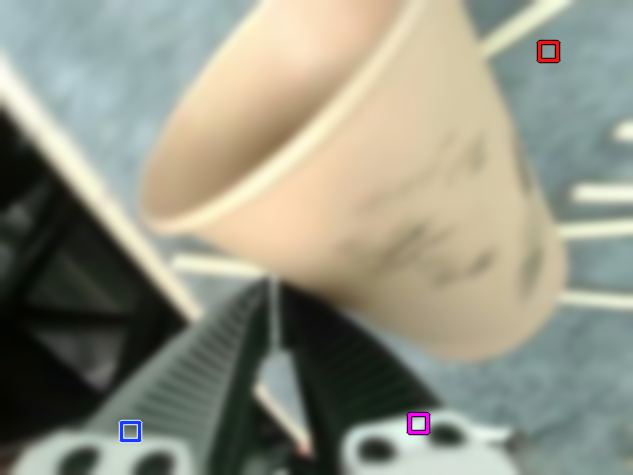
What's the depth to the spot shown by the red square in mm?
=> It's roughly 127 mm from the lens.
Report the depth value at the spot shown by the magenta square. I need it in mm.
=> Its depth is about 76 mm.
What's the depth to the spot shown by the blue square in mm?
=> I'd estimate 77 mm.
